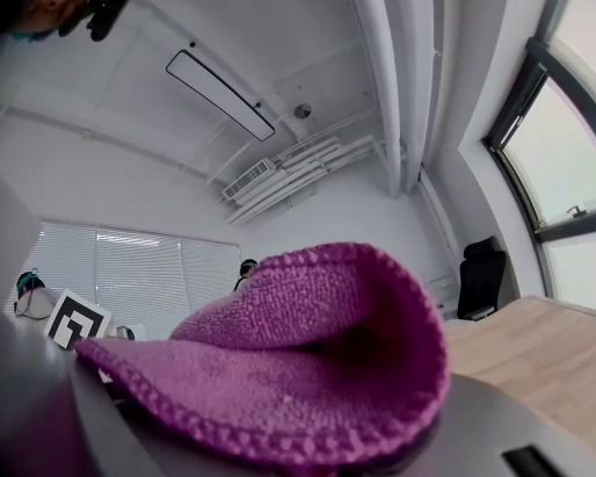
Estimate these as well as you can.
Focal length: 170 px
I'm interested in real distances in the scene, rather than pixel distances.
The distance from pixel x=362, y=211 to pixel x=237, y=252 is 7.1 ft.
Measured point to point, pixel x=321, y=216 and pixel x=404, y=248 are 4.3 ft apart.
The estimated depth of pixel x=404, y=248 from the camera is 6.6 ft.
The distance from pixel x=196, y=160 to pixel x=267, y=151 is 3.6 ft.
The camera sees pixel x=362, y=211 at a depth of 7.9 ft.
